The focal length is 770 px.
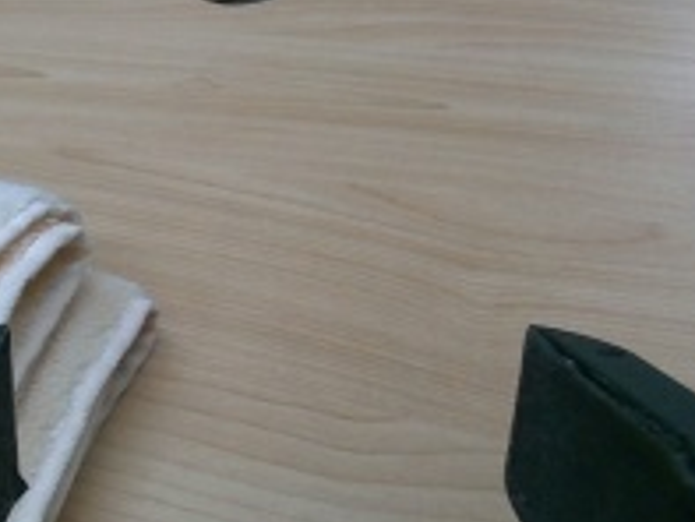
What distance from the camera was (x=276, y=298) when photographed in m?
0.233

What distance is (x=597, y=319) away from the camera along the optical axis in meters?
0.231

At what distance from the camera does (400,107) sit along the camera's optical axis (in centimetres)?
31.1

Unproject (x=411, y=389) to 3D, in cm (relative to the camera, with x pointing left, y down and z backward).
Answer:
(-1.6, 3.5, -21.0)

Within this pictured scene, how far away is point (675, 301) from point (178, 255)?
14.7 cm

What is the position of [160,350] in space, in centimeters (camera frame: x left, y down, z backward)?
(5.4, 2.6, -21.6)

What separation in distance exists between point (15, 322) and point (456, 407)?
11.4 cm

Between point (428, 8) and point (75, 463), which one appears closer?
point (75, 463)

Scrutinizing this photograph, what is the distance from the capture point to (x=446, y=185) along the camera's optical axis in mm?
276

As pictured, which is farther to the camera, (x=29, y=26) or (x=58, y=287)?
(x=29, y=26)

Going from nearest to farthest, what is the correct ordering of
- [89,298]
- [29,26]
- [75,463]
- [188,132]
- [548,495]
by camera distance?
[548,495], [75,463], [89,298], [188,132], [29,26]

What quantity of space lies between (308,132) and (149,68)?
88 mm

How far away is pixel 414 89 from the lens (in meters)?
0.321

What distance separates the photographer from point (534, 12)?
368 millimetres

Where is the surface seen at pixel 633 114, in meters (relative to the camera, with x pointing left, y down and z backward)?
(-0.101, -0.052, -0.309)

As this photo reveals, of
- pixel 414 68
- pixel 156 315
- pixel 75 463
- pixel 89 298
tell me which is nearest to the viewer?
pixel 75 463

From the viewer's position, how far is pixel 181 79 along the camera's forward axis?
32.9cm

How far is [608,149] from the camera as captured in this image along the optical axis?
29.2cm

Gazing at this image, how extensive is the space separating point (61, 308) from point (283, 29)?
0.707 ft

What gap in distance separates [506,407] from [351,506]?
5.0cm

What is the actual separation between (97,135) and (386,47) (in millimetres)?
131

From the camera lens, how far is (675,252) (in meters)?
0.253

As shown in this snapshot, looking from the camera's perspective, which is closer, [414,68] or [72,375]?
[72,375]
